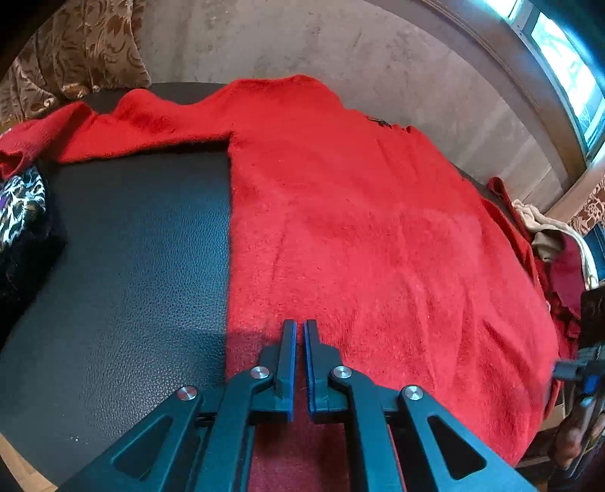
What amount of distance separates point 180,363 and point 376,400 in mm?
93

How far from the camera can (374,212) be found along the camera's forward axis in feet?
0.615

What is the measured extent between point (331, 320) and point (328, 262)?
0.128ft

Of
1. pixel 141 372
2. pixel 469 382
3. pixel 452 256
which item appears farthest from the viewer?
pixel 452 256

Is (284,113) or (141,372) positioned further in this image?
(284,113)

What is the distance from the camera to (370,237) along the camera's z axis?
6.72 inches

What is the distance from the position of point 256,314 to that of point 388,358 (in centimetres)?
8.0

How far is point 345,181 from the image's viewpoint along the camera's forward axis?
20.1cm

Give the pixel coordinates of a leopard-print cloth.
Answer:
(19, 204)

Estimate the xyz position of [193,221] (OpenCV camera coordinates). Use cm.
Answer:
(-7.2, -2.4, 14.4)

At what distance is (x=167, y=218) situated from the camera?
0.456 feet

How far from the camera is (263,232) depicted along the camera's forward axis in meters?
0.148

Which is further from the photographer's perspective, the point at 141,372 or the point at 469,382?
the point at 469,382

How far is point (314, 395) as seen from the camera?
70mm

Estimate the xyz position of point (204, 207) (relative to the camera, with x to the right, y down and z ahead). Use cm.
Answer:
(-6.9, -3.6, 15.4)

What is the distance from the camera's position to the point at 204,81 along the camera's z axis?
343 mm

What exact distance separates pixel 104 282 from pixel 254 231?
0.347 ft

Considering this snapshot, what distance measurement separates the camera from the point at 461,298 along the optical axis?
6.28 inches

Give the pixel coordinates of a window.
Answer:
(566, 64)

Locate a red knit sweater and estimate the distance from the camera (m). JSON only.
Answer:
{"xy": [359, 228], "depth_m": 0.172}
